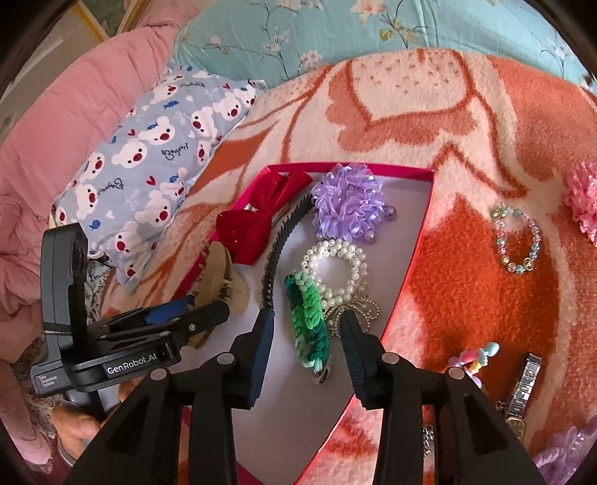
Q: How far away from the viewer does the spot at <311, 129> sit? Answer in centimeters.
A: 32.0 cm
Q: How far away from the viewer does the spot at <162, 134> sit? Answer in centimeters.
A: 33.9 cm
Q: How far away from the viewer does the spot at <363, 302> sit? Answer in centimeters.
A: 16.1 cm
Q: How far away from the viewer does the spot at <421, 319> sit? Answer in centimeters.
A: 14.5 cm
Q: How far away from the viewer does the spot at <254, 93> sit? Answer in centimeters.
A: 45.8 cm
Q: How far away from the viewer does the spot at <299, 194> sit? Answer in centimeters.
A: 25.7 cm
